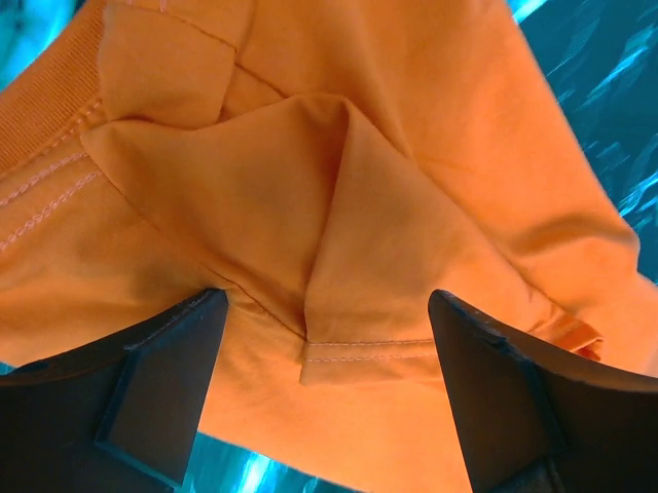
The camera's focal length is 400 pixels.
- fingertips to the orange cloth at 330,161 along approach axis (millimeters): 30
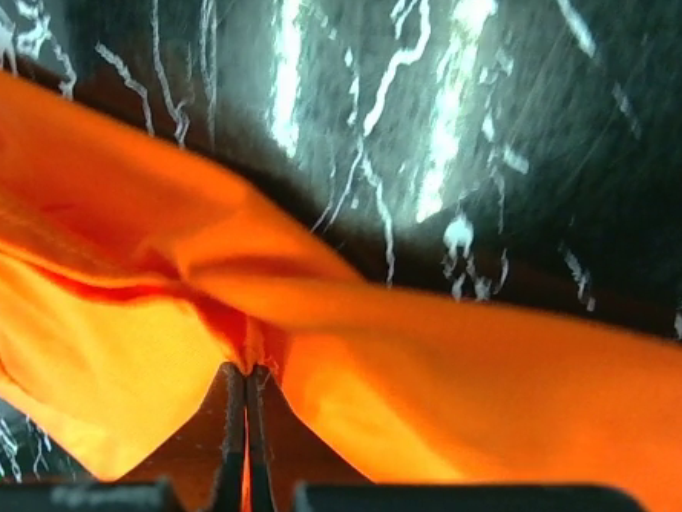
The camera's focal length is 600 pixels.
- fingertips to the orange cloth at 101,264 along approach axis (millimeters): 39
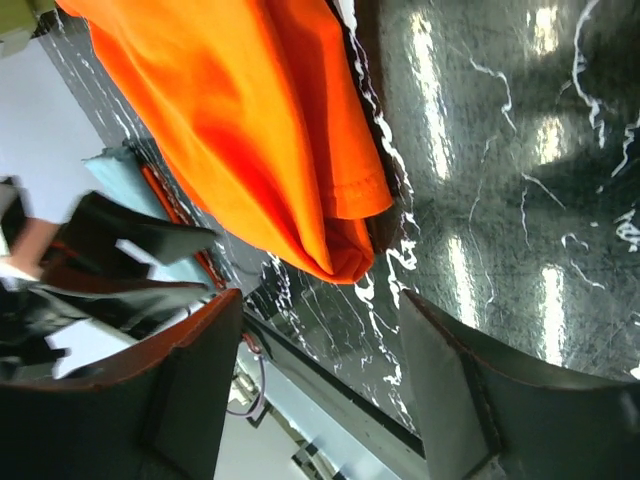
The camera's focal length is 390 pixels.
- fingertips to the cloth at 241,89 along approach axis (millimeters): 86
